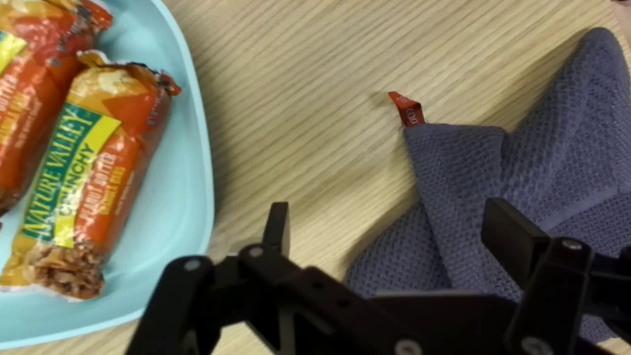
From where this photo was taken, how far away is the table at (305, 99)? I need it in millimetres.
Approximately 211 millimeters
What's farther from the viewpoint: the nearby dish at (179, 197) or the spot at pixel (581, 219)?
The spot at pixel (581, 219)
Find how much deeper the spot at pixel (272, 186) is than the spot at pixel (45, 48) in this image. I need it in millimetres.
Approximately 58 millimeters
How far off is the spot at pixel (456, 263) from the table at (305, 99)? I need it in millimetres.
Approximately 122 millimeters
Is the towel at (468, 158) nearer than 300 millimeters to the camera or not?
Yes
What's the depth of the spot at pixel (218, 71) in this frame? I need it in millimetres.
Approximately 201 millimeters
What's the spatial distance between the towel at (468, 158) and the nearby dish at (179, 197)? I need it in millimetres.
Approximately 165 millimeters
